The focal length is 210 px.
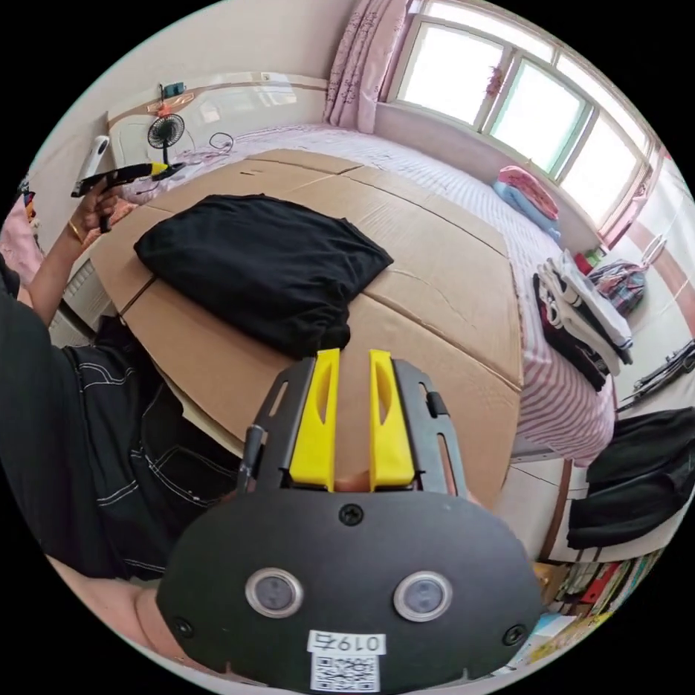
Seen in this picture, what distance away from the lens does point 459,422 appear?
13.66 inches

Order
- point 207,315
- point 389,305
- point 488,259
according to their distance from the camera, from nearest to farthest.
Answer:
1. point 207,315
2. point 389,305
3. point 488,259

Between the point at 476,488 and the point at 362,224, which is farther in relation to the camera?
the point at 362,224

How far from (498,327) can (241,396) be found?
63.1cm

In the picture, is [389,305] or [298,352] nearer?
[298,352]

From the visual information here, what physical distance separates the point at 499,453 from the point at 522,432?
1.919 feet

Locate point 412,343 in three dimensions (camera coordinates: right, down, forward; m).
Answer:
(0.130, -0.008, 0.409)

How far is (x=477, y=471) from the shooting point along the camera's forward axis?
0.308 metres

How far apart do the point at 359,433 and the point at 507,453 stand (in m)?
0.335

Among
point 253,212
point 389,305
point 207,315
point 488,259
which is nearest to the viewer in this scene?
point 207,315

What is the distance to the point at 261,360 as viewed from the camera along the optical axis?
1.118ft

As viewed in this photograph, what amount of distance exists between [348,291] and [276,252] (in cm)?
21.8

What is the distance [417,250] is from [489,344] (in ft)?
1.137

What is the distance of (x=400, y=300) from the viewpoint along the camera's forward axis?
18.10 inches

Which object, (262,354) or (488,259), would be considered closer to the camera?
(262,354)

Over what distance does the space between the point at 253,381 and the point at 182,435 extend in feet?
0.625

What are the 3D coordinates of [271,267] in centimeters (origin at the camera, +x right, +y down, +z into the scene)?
(-16.0, -16.9, 40.9)

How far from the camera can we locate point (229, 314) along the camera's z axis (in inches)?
13.77

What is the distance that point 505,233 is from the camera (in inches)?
39.87

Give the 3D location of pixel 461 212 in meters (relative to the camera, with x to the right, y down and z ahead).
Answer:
(0.606, -0.732, 0.896)

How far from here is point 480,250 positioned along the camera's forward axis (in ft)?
2.329

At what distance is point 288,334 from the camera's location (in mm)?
342

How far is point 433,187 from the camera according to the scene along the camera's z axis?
3.726 ft
